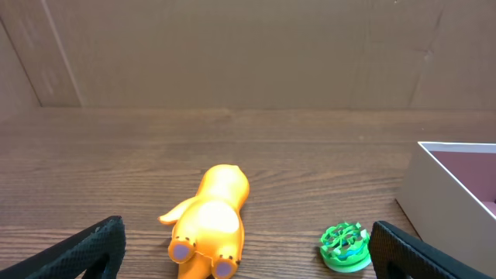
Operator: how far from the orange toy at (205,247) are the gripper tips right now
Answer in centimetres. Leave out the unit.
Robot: 14.0
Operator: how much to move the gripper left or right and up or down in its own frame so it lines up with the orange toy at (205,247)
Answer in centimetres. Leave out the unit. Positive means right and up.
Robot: [-3.7, -10.7]
